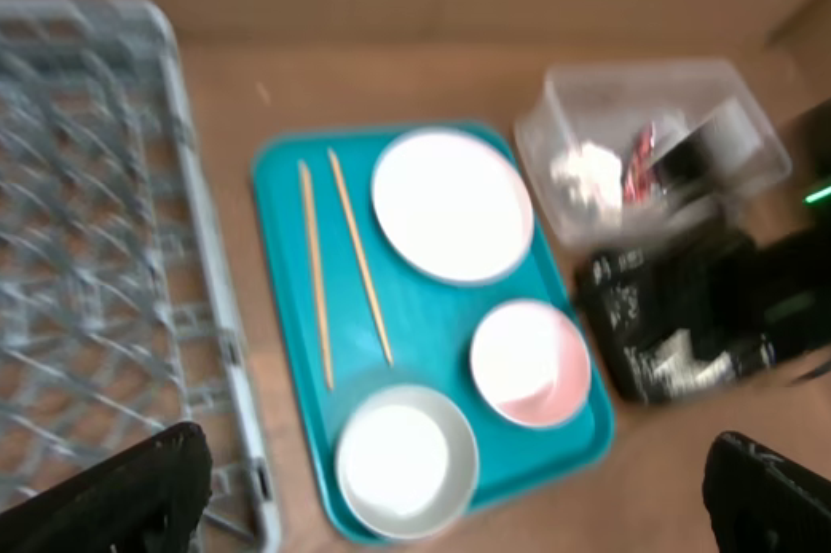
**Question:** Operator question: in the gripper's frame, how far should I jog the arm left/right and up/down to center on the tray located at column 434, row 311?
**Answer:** Move the gripper 2.5 cm left and 20.8 cm down.

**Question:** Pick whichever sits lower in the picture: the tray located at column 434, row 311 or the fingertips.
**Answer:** The fingertips are lower in the picture.

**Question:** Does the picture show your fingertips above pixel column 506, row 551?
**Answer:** Yes.

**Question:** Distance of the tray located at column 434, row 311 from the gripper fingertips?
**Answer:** Around 44.7 cm, I'd say.

